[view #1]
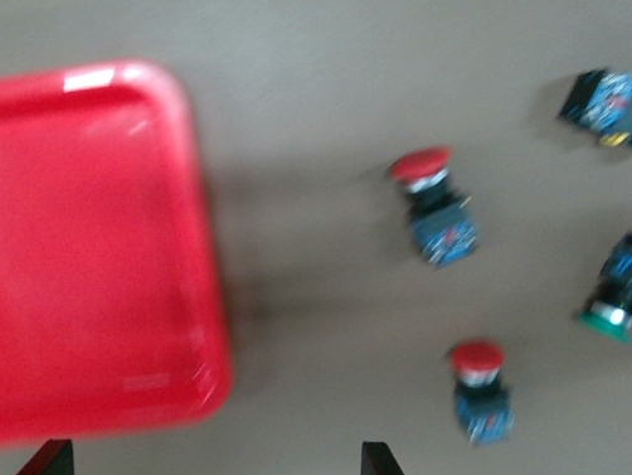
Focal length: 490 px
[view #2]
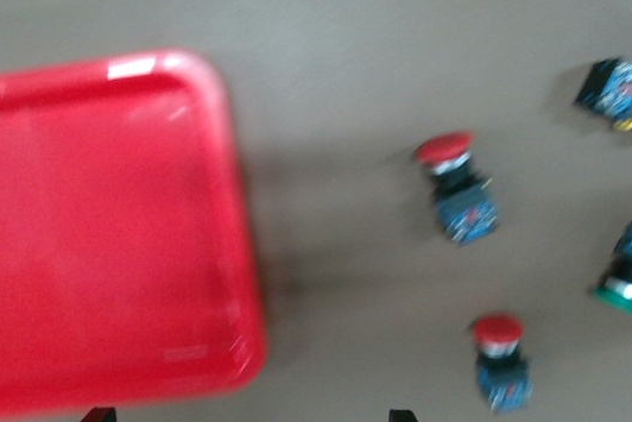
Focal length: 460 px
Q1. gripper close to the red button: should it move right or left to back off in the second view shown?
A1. Left.

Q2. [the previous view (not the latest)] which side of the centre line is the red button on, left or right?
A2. Right.

